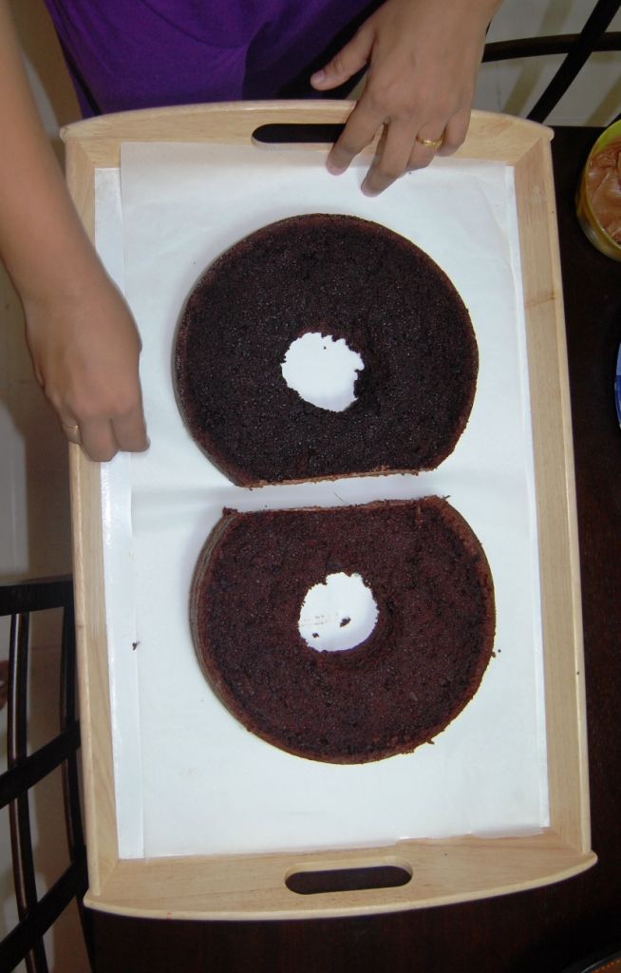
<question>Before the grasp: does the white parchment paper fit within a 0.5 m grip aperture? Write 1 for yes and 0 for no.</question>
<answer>1</answer>
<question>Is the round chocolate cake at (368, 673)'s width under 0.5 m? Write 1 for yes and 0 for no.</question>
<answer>1</answer>
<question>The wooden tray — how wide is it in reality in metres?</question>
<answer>0.365 m</answer>
